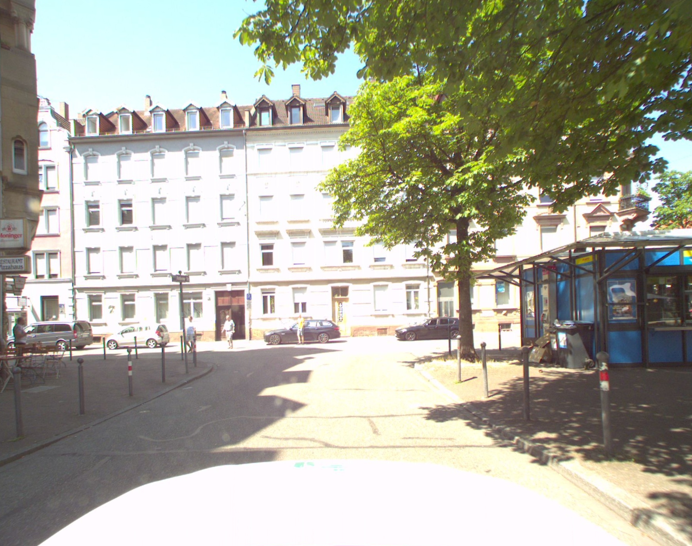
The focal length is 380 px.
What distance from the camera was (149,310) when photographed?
89.2ft

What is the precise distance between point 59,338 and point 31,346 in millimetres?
14858

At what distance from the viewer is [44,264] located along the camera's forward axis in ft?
89.8

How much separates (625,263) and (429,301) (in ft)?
66.2

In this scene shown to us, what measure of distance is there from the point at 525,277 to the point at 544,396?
21.3ft

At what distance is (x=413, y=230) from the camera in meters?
13.0

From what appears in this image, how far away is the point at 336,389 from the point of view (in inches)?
308

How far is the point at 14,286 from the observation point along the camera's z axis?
32.7ft

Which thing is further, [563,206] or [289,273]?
[289,273]

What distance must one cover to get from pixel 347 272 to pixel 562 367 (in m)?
19.8

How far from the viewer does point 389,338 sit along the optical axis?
81.1ft

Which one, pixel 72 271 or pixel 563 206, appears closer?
pixel 563 206

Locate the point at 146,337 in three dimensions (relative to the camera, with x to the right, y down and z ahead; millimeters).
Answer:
(-12624, 3955, 22516)

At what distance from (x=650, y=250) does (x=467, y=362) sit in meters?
4.66

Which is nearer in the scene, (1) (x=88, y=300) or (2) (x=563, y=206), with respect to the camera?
(2) (x=563, y=206)

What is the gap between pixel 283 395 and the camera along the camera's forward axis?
728cm

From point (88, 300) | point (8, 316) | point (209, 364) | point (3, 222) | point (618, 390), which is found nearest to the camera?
point (618, 390)

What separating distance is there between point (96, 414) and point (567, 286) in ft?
36.7

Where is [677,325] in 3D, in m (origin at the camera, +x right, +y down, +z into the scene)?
(7.35, 1.20, 8.91)

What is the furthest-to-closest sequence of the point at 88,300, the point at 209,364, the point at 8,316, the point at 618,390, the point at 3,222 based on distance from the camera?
the point at 88,300, the point at 209,364, the point at 8,316, the point at 3,222, the point at 618,390

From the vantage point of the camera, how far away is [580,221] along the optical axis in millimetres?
28984

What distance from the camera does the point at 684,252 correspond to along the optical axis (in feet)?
30.1

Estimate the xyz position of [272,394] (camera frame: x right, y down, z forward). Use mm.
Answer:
(-1528, 2460, 7385)
